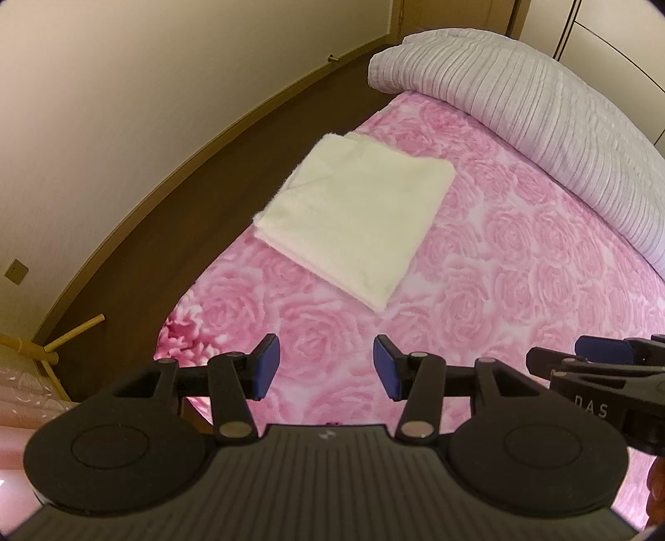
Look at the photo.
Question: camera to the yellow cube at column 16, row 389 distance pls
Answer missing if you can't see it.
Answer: missing

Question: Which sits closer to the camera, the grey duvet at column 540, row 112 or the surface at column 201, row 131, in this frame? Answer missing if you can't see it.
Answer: the grey duvet at column 540, row 112

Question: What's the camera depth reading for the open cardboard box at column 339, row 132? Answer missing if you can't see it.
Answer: missing

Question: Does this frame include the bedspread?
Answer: yes

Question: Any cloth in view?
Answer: yes

